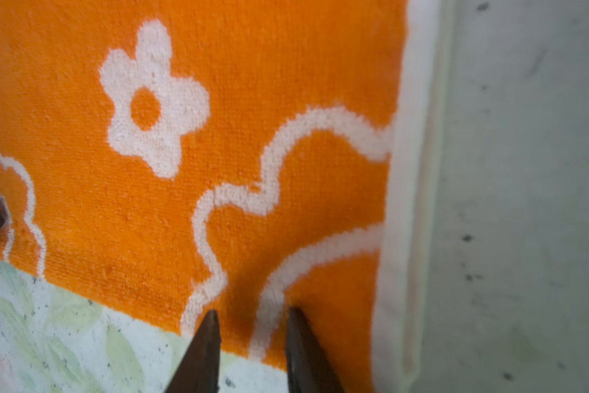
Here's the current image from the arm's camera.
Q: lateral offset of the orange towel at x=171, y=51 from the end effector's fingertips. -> 2.6 cm to the left
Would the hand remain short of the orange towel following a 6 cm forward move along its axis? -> no
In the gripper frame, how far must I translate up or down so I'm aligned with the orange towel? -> 7.8 cm up
